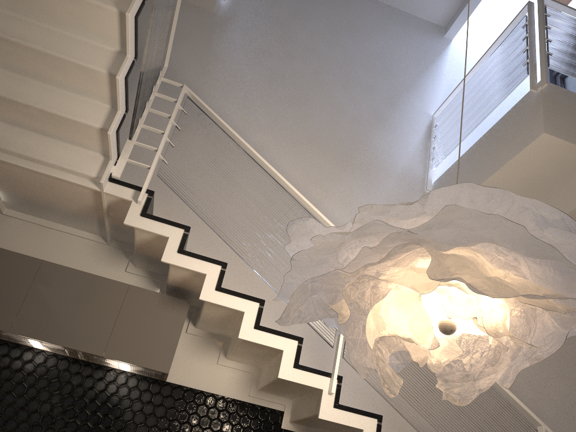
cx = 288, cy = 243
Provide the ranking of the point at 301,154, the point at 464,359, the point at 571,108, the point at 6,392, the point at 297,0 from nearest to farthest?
the point at 464,359
the point at 6,392
the point at 571,108
the point at 301,154
the point at 297,0

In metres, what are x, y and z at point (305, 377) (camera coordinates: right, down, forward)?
(0.11, 0.82, 3.05)

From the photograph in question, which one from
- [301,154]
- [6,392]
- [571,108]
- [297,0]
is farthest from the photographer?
[297,0]

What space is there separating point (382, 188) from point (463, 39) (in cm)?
269

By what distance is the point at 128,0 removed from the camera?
8.66ft

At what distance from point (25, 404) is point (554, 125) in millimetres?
4163

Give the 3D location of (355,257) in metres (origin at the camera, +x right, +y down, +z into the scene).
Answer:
(0.20, 0.04, 1.47)

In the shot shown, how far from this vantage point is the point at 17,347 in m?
3.48

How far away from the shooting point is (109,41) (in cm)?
280

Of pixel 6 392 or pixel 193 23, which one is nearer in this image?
pixel 6 392

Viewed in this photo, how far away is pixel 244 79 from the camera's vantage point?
5.01 m

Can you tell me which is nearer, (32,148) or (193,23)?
(32,148)

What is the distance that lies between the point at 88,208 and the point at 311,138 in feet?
7.59

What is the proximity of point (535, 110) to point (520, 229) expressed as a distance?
3067mm

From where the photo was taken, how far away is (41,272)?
11.1 feet

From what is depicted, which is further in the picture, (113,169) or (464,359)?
(113,169)

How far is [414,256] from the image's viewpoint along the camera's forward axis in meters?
1.48

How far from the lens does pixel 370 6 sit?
599 cm

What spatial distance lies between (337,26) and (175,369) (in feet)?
13.8

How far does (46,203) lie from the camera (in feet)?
11.9

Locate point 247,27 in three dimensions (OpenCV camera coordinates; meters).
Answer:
(-0.43, -2.30, 5.31)

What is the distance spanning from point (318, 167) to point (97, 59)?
247 centimetres

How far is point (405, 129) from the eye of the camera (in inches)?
210
